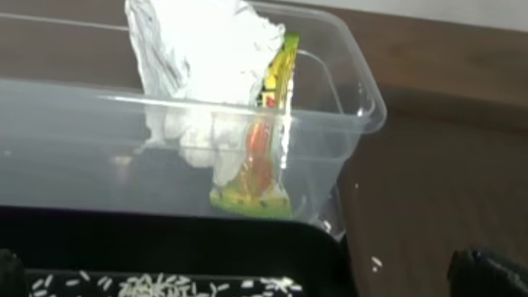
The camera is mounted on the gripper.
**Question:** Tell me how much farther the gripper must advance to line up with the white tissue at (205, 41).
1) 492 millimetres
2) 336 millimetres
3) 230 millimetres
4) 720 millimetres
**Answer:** 3

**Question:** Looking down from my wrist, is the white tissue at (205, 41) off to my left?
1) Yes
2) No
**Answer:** 1

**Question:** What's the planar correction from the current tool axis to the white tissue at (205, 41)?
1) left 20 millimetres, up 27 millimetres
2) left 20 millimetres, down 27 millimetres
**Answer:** 2

